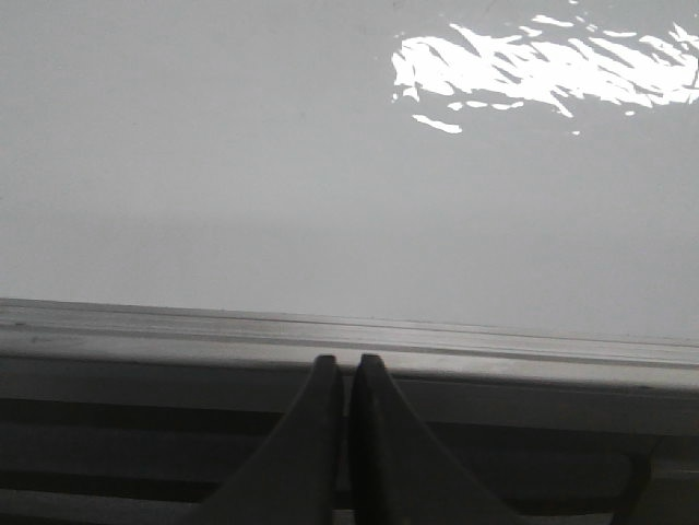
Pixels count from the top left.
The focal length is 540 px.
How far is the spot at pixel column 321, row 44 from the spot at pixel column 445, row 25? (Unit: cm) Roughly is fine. 5 cm.
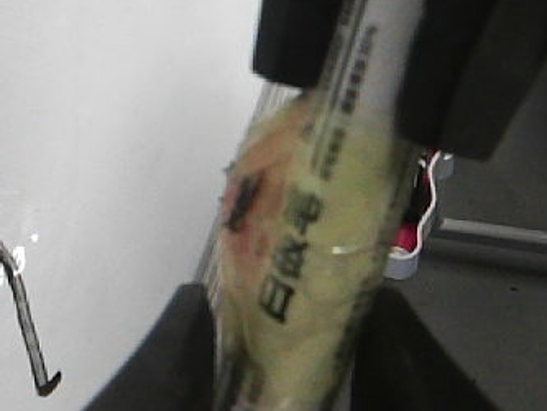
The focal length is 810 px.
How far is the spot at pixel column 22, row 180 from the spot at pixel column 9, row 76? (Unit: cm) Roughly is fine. 3 cm.
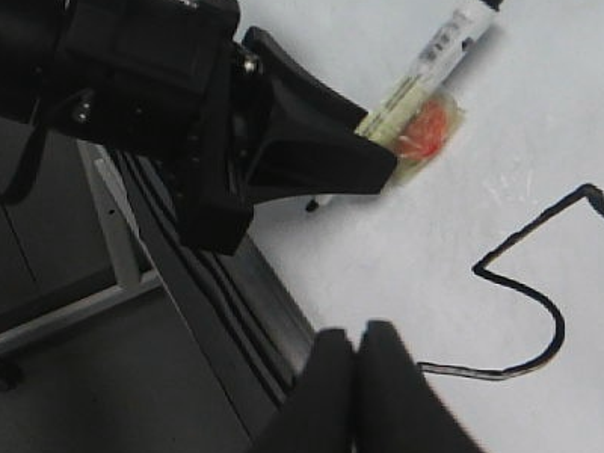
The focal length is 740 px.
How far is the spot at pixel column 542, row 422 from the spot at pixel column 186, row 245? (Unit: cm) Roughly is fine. 15 cm.
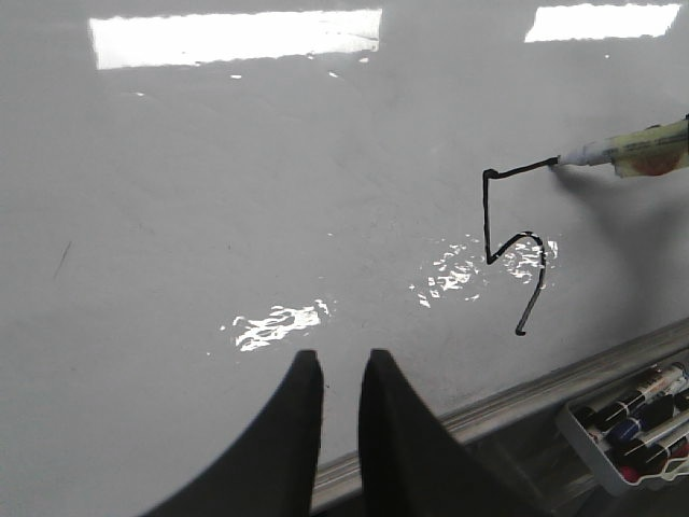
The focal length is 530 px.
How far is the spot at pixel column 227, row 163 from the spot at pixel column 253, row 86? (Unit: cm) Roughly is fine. 4 cm.
